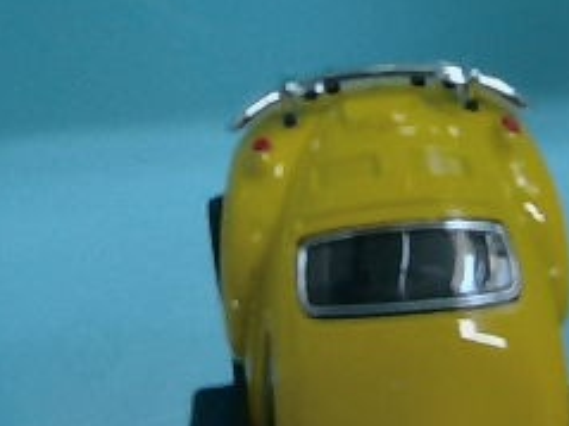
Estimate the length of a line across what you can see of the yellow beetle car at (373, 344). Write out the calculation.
True span ≈ 4.2 cm
Edges: (230, 346), (559, 343)
Apparent span = √((559 - 230)² + (346 - 343)²) = 329 px
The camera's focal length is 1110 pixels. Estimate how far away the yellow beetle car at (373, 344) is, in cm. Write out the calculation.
Distance from the camera = focal length × true span / apparent span = 1110 × 4.2 / 329 = 14.2 cm
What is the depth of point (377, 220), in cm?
13.3
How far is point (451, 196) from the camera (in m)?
0.135
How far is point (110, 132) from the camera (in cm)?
25.5
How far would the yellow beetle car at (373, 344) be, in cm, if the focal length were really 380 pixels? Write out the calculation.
Distance from the camera = focal length × true span / apparent span = 380 × 4.2 / 329 = 4.9 cm
